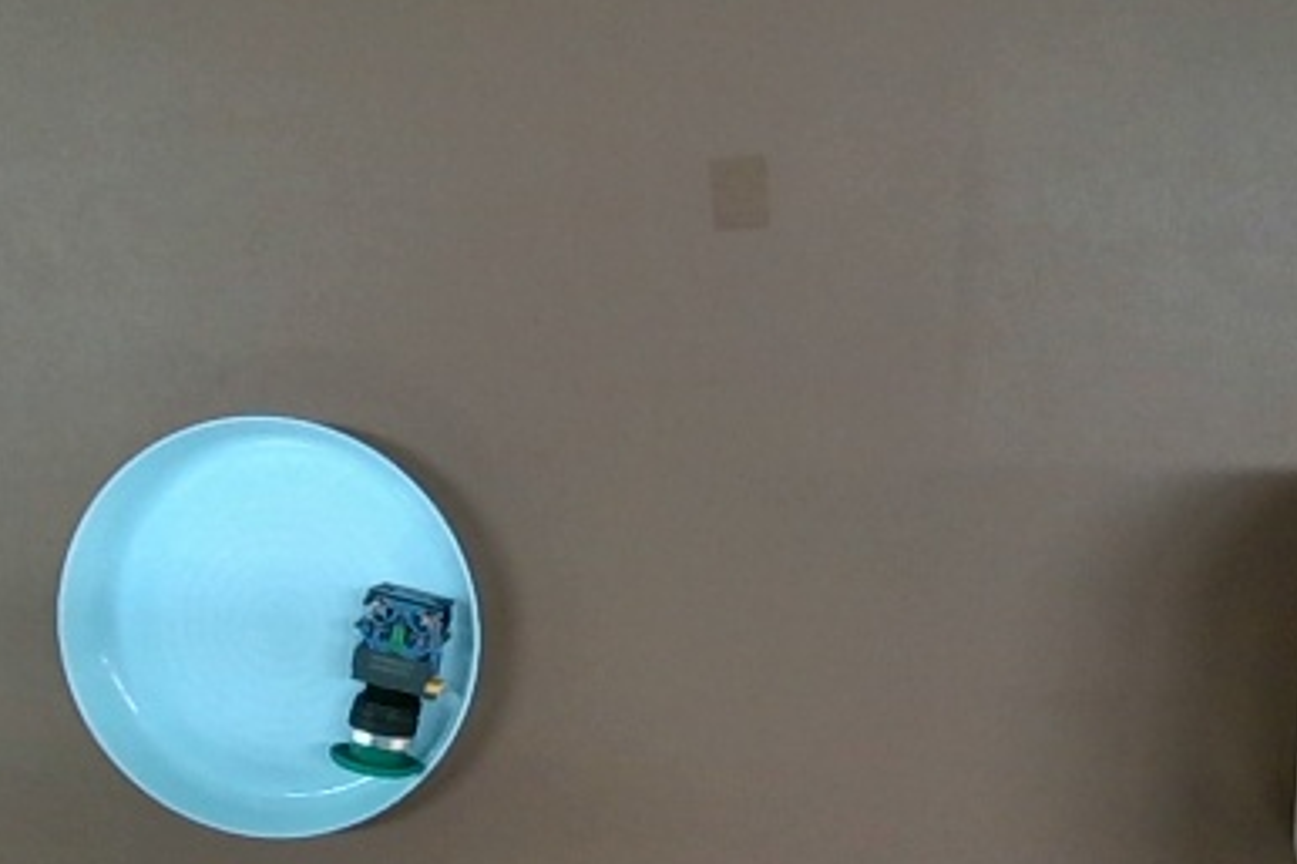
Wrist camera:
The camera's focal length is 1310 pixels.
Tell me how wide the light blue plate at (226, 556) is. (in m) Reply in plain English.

Edge to edge, the light blue plate at (226, 556) spans 0.181 m.

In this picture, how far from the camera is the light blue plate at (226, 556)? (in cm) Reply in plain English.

From where the picture was taken, the light blue plate at (226, 556) is about 56.9 cm away.

